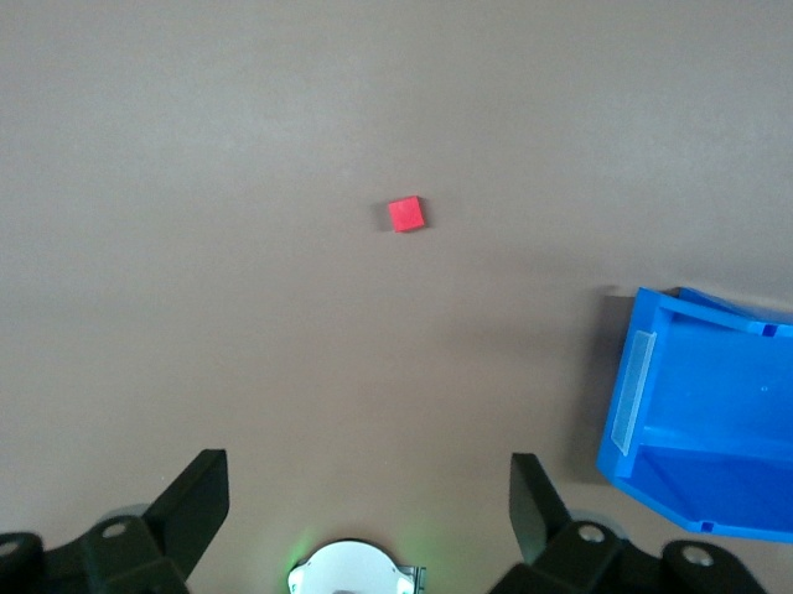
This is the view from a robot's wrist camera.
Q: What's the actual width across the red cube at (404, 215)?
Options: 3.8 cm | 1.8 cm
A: 3.8 cm
